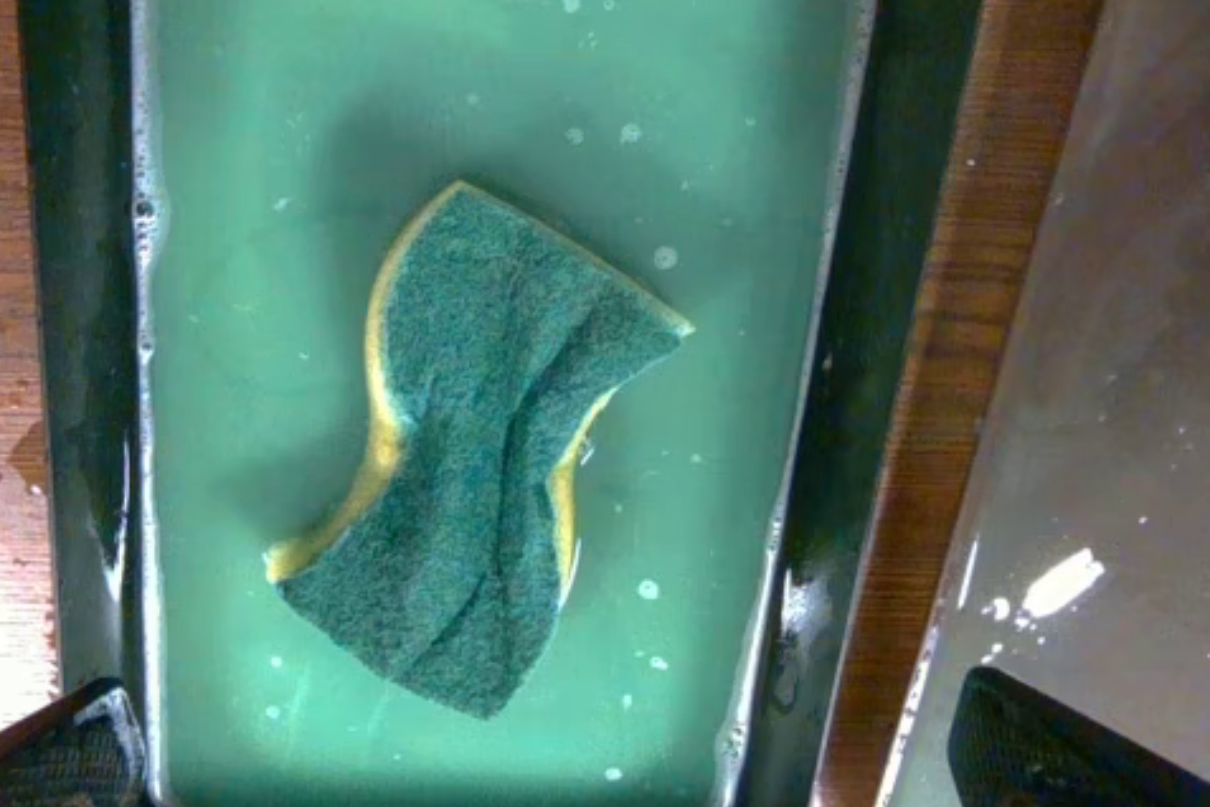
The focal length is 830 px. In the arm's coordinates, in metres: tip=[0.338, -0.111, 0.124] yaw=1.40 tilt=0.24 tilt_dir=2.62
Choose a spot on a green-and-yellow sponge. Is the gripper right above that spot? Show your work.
Green-and-yellow sponge: at (475, 452)
Where the gripper would land: (515, 461)
Gap right in the image ≈ -0.010 m
Gap up in the image ≈ 0.002 m
Image right, in the arm's axes = (cos(yaw), sin(yaw)) = (cos(1.40), sin(1.40)) = (0.170, 0.985)
Image up, in the arm's axes = (-sin(yaw), cos(yaw)) = (-0.985, 0.170)
Move = gap right · image right + gap up · image up = -0.010 · (0.170, 0.985) + 0.002 · (-0.985, 0.170) = (-0.004, -0.010) m
New position = tip + move = (0.338, -0.111) + (-0.004, -0.010) = (0.334, -0.121) m
Distance to move = √((-0.004)² + (-0.010)²) = 0.011 m
Lined up (within 0.02 m)? 0.011 < 0.02, so yes
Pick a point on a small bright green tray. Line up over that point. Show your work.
Small bright green tray: at (221, 123)
Where the gripper would land: (515, 461)
Gap right in the image ≈ -0.070 m
Gap up in the image ≈ 0.081 m
Image right, in the arm's axes = (cos(yaw), sin(yaw)) = (cos(1.40), sin(1.40)) = (0.170, 0.985)
Image up, in the arm's axes = (-sin(yaw), cos(yaw)) = (-0.985, 0.170)
Move = gap right · image right + gap up · image up = -0.070 · (0.170, 0.985) + 0.081 · (-0.985, 0.170) = (-0.092, -0.055) m
New position = tip + move = (0.338, -0.111) + (-0.092, -0.055) = (0.246, -0.166) m
Distance to move = √((-0.092)² + (-0.055)²) = 0.107 m
Already lined up (within 0.02 m)? 0.107 ≥ 0.02, so no
